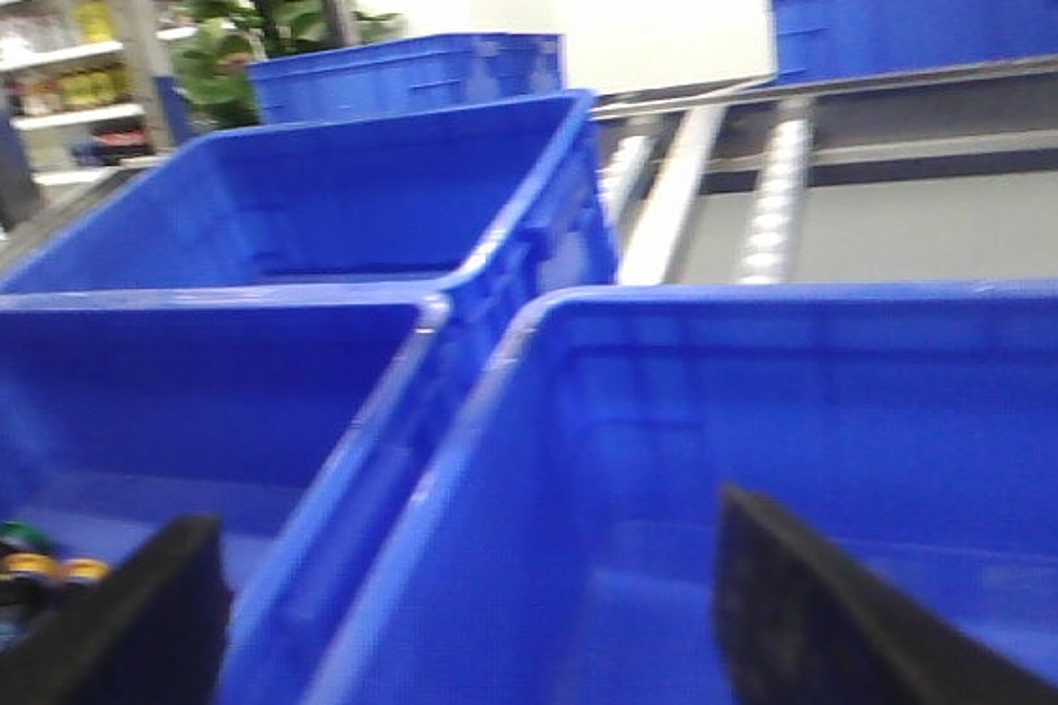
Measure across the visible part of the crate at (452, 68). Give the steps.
True span ≈ 64.6 cm
Edge pixels: (258, 97), (561, 54)
Apparent span = sqrt((561 - 258)^2 + (97 - 54)^2) = 306 px
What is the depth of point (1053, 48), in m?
1.255
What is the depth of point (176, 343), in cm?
62.9
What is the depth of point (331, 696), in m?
0.313
